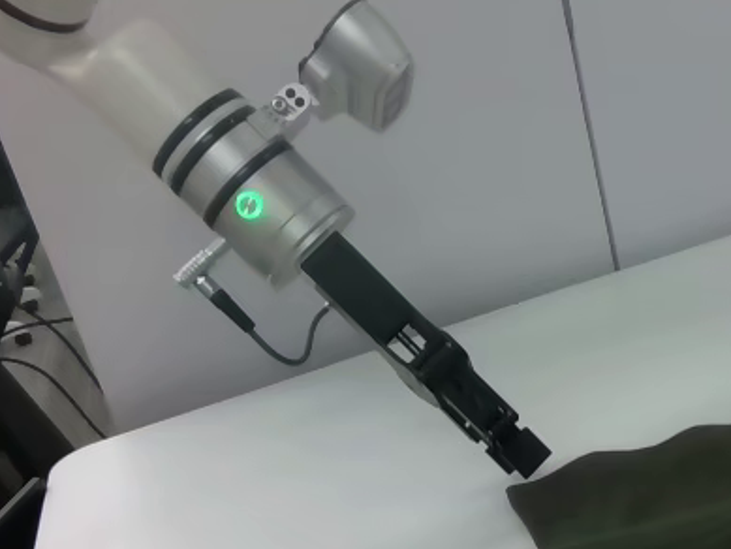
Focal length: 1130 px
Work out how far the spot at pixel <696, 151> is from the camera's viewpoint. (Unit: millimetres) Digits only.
876
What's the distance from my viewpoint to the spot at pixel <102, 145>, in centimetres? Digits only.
82
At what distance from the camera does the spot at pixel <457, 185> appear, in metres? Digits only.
0.86
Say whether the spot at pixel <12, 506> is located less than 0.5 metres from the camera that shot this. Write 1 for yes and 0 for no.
0
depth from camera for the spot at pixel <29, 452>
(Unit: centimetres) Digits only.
192
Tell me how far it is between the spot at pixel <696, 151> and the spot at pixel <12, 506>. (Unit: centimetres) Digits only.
56
